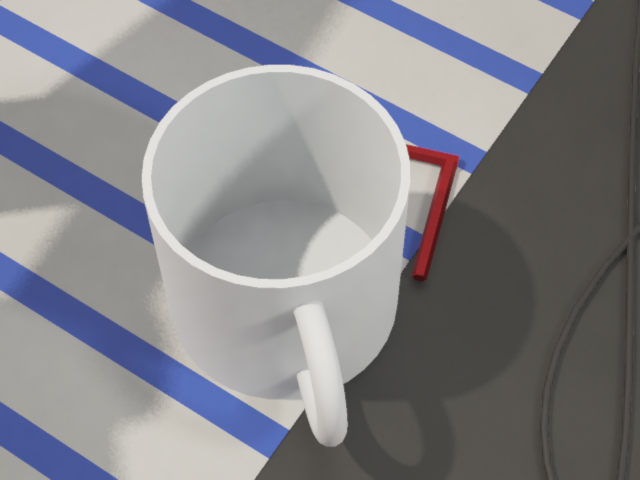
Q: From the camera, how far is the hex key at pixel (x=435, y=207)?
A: Around 50.0 cm
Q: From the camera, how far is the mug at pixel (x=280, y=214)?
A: Around 50.0 cm
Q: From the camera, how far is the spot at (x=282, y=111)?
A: Around 45.2 cm
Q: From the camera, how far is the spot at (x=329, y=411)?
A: Around 39.3 cm
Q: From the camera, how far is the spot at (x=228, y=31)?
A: Around 55.4 cm
